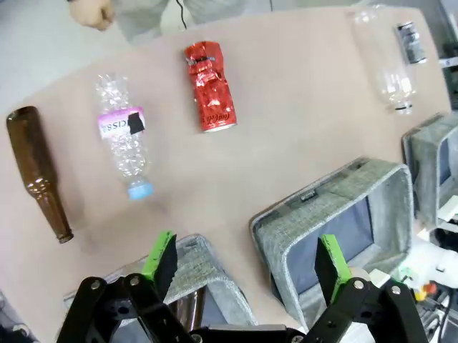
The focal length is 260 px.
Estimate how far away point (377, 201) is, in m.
0.465
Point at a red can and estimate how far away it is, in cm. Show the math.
Location: (204, 55)
Edge pixels: (194, 89), (227, 82)
Span in the image = sqrt((227 - 194)**2 + (89 - 82)**2) = 34 px
Physical span ~ 4.5 cm
Distance from the camera = focal length * physical span / span in the image = 260 * 4.5 / 34 = 34.4 cm
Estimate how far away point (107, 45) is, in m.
1.064
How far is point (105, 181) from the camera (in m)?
0.344
